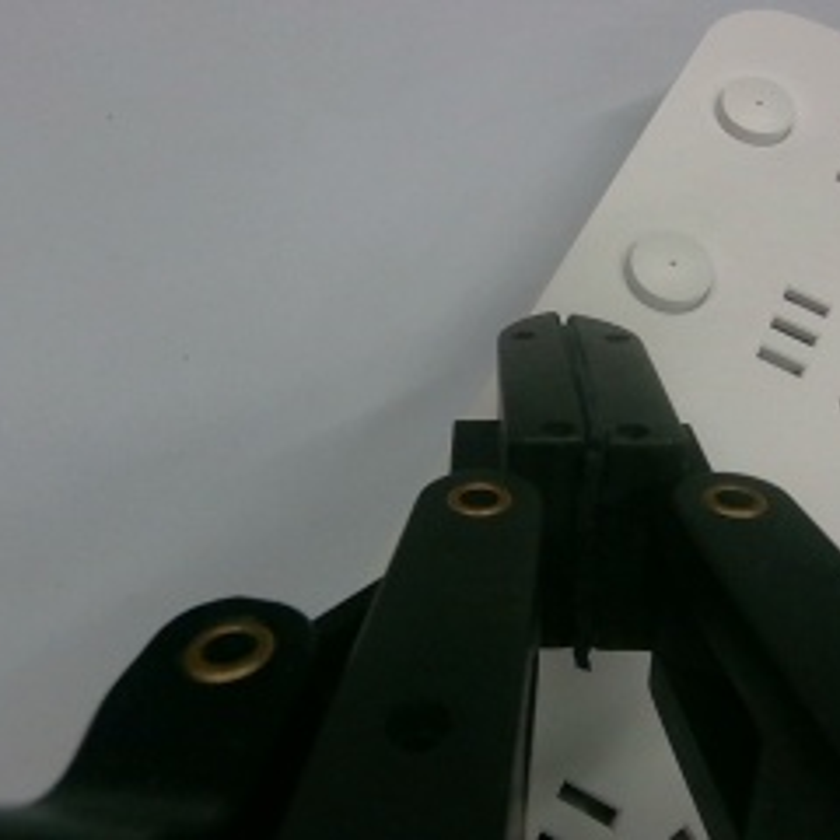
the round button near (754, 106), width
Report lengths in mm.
approximately 14 millimetres
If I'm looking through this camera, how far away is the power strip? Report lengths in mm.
approximately 134 millimetres
